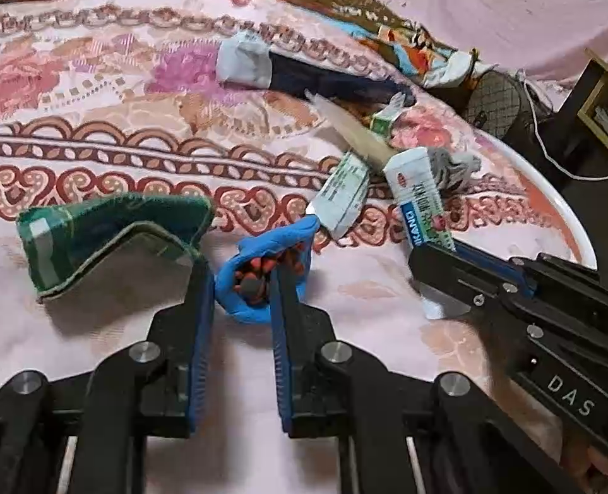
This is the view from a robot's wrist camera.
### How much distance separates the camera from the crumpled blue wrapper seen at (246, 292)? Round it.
Roughly 5 in

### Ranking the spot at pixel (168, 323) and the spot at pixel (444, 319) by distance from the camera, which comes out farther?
The spot at pixel (444, 319)

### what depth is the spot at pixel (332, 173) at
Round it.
Roughly 8 in

